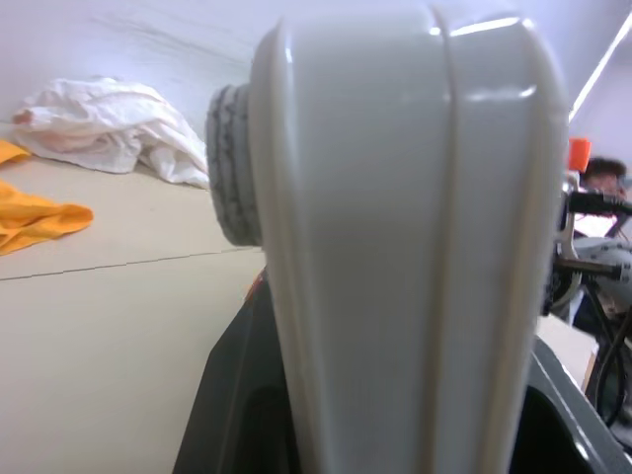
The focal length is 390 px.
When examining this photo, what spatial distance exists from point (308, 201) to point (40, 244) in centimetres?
40.2

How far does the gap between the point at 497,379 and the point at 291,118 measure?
0.051 m

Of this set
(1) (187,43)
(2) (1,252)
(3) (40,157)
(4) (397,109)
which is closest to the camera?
(4) (397,109)

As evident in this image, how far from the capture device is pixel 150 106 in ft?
1.952

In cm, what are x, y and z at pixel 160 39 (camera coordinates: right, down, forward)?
(-28.3, -36.2, 69.9)

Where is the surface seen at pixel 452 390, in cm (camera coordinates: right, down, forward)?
(2.2, 2.4, 6.1)

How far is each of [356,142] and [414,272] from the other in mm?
20

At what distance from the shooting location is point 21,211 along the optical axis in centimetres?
35.9

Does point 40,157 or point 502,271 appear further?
point 40,157

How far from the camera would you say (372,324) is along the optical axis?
59mm

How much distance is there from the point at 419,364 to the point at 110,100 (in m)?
0.628

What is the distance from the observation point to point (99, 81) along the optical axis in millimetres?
588

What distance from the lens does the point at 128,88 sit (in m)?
0.597

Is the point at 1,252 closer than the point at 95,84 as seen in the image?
Yes

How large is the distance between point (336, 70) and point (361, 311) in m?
0.035

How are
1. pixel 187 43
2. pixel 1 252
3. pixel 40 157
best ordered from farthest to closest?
pixel 187 43 > pixel 40 157 > pixel 1 252

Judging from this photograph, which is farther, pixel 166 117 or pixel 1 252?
pixel 166 117

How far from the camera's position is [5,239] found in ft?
1.095

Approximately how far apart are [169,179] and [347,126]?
60.2 cm

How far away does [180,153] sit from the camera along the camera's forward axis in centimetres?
61.8

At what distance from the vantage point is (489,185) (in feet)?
0.174

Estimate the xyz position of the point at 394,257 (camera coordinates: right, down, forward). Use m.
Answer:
(0.011, 0.003, 0.056)

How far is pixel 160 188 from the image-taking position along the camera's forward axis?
0.580m
